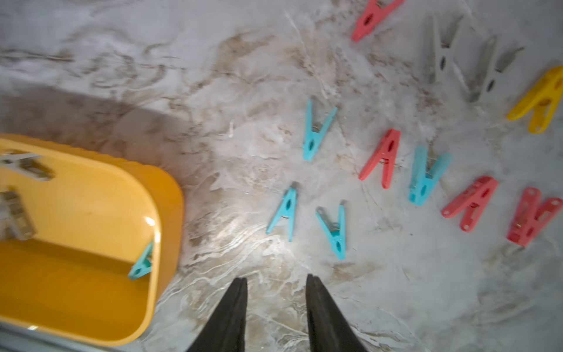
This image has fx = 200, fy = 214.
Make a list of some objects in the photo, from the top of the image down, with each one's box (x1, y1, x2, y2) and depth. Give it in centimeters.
1. red clothespin: [351, 0, 405, 42], 17.8 cm
2. gray clothespin: [430, 16, 466, 83], 18.0 cm
3. gray clothespin: [469, 36, 523, 102], 18.0 cm
4. blue clothespin: [303, 99, 338, 161], 20.1 cm
5. red clothespin: [359, 129, 401, 189], 19.7 cm
6. yellow plastic bin: [0, 135, 183, 346], 24.2 cm
7. blue clothespin: [409, 146, 452, 206], 20.0 cm
8. red clothespin: [441, 176, 498, 232], 19.9 cm
9. blue clothespin: [266, 187, 297, 242], 21.2 cm
10. blue clothespin: [316, 205, 346, 260], 21.4 cm
11. blue clothespin: [128, 241, 153, 280], 22.9 cm

